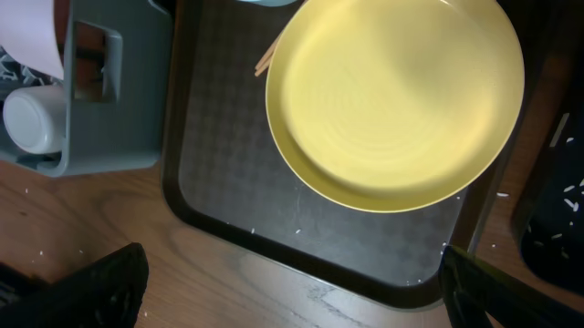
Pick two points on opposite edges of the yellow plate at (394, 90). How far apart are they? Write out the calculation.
Actual size ≈ 18.5 cm
Opposite edges: (266, 106), (519, 106)
Size in the image = 519 - 266 = 253 px
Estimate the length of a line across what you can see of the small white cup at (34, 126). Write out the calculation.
Actual size ≈ 5.7 cm
Opposite edges: (34, 87), (34, 153)
Size in the image = 153 - 87 = 66 px
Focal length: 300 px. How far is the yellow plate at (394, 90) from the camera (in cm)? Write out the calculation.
Distance = focal length · actual size / size in the image = 300 · 18.5 / 253 = 21.9 cm
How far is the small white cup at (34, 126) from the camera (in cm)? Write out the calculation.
Distance = focal length · actual size / size in the image = 300 · 5.7 / 66 = 25.9 cm
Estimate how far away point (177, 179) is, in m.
0.324
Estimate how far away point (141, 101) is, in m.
0.290
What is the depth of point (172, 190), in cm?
32.4
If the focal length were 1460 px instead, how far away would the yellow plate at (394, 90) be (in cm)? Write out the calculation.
Distance = focal length · actual size / size in the image = 1460 · 18.5 / 253 = 106.8 cm
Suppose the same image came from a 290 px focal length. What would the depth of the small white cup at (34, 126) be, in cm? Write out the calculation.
Distance = focal length · actual size / size in the image = 290 · 5.7 / 66 = 25.0 cm
